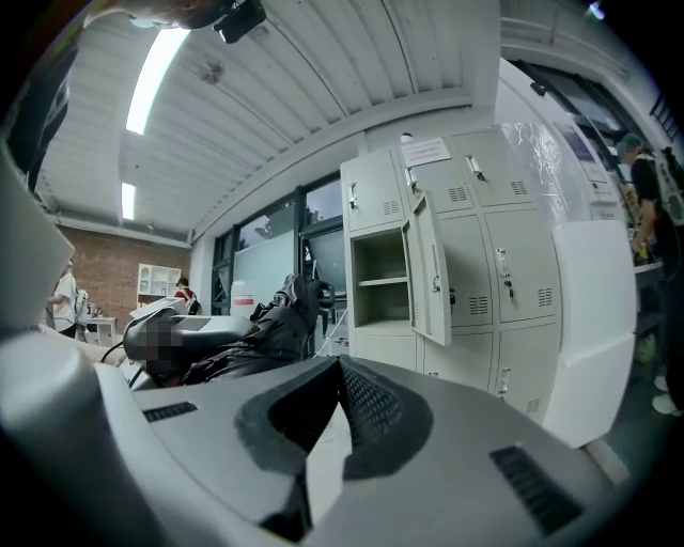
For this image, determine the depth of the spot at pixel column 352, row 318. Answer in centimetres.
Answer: 69.2
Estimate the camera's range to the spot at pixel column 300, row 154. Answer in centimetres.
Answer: 158.2
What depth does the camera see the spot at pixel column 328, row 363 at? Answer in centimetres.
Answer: 9.7
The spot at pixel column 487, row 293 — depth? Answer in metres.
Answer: 0.460
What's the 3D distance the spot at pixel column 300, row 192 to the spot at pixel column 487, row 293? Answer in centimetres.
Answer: 218.2
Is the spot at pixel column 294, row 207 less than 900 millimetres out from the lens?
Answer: Nope.
